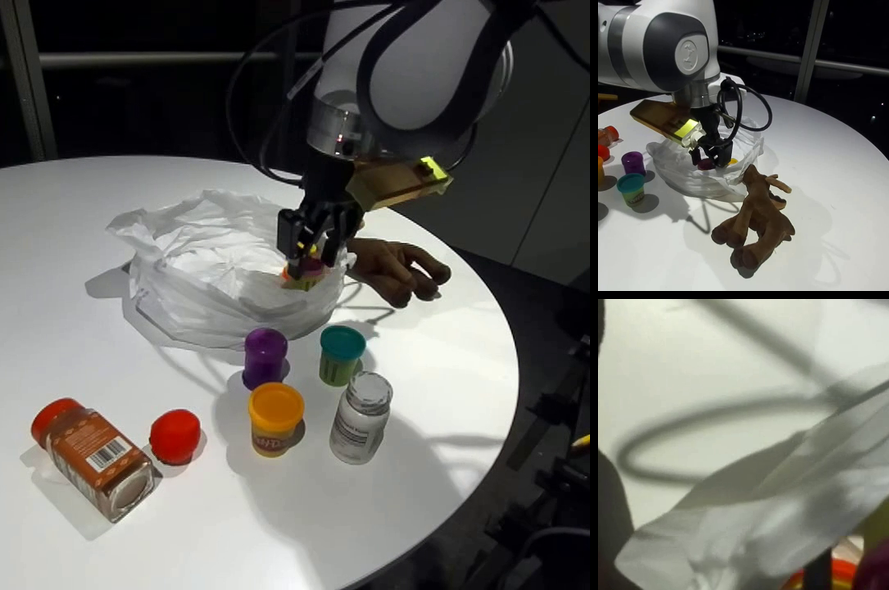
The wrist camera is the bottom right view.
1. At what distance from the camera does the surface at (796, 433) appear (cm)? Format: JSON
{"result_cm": 20}
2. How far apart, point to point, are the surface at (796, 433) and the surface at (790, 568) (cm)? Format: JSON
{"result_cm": 7}
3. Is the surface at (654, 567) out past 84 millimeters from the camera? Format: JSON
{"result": true}
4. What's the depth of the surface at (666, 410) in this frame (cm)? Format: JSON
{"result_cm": 21}
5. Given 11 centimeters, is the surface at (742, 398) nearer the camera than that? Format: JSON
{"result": false}
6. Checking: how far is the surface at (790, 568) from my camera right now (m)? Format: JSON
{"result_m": 0.14}
